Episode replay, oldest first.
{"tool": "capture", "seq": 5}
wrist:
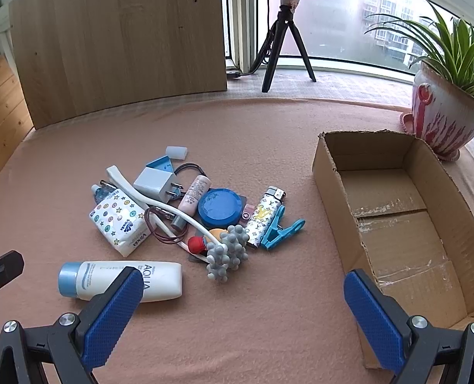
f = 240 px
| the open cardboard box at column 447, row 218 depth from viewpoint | 21.5 cm |
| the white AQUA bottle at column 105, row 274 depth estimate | 20.1 cm |
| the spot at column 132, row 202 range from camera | 25.9 cm |
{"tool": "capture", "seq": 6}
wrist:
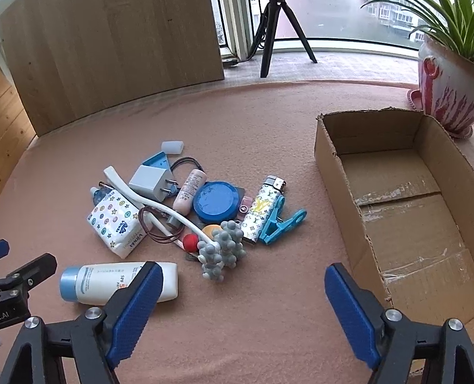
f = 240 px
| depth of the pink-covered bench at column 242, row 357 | 16.6 cm |
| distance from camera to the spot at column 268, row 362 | 16.1 cm |
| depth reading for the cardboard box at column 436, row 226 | 19.8 cm |
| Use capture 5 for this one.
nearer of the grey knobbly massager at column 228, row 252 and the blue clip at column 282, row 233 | The grey knobbly massager |
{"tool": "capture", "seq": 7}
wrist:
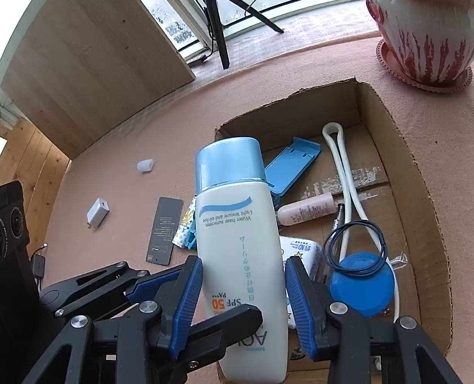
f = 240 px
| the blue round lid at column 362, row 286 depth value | 14.3 cm |
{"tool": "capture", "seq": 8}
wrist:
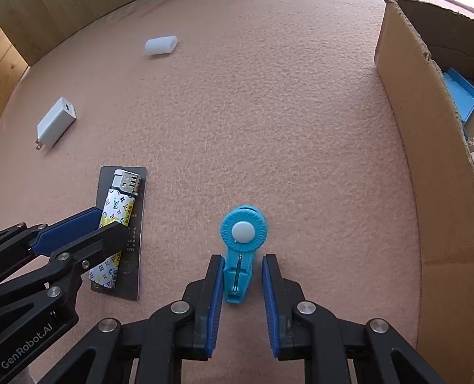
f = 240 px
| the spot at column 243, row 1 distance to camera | 20.4 cm |
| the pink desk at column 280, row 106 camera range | 15.2 cm |
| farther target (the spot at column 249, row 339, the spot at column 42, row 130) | The spot at column 42, row 130 |
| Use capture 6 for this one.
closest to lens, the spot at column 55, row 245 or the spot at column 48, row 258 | The spot at column 48, row 258 |
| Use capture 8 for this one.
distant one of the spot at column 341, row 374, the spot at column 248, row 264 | The spot at column 248, row 264 |
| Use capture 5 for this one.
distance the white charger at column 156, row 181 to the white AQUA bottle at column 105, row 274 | 12.4 cm |
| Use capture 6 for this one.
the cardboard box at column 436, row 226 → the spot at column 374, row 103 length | 24.7 cm |
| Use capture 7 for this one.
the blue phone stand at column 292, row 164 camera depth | 24.2 cm |
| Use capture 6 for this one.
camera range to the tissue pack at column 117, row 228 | 23.3 cm |
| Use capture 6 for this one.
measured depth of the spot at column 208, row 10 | 35.3 cm |
